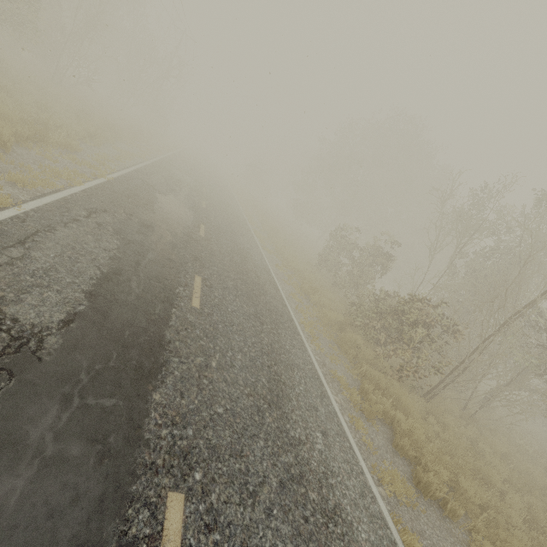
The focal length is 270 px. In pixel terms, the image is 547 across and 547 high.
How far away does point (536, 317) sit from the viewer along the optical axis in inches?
431

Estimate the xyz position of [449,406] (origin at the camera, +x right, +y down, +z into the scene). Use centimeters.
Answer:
(745, 561, 1155)

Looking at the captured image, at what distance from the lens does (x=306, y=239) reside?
112ft

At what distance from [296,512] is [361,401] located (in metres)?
4.48

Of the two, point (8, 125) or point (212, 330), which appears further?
point (8, 125)

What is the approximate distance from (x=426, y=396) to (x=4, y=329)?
39.8 ft

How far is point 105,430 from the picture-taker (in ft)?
9.23

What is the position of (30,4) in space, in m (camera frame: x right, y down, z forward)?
(-11.16, -12.34, 12.55)

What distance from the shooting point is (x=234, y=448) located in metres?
3.55

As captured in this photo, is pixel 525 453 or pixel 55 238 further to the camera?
pixel 525 453

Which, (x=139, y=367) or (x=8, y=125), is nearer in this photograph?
(x=139, y=367)

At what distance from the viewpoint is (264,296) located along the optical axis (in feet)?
29.8

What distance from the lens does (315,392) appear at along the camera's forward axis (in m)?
6.06

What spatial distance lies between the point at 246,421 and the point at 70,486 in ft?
7.28

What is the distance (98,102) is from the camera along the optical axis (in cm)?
2366

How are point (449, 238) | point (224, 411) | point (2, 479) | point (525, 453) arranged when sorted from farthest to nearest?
point (449, 238)
point (525, 453)
point (224, 411)
point (2, 479)

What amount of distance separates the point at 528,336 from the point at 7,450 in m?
15.0

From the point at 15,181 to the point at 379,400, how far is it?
1053 cm

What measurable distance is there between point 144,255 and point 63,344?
10.8 feet

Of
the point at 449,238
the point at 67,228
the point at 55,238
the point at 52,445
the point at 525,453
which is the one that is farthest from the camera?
the point at 449,238

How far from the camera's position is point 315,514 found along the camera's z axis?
3.50 metres

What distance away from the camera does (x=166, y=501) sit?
2.61 metres

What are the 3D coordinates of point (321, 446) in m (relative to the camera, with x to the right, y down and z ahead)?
(0.83, 2.96, 4.68)
